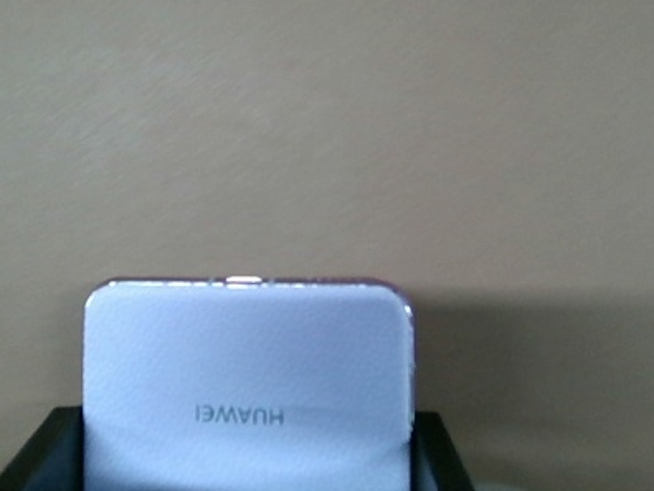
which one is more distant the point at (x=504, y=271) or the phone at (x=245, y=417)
The point at (x=504, y=271).

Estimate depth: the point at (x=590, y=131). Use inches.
It's about 6.5 in away.

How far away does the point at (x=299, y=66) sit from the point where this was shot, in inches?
About 6.4 in.

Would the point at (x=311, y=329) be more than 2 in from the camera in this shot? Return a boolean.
True

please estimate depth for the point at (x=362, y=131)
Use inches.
About 6.4 in from the camera.

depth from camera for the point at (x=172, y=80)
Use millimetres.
I'd estimate 162 mm.

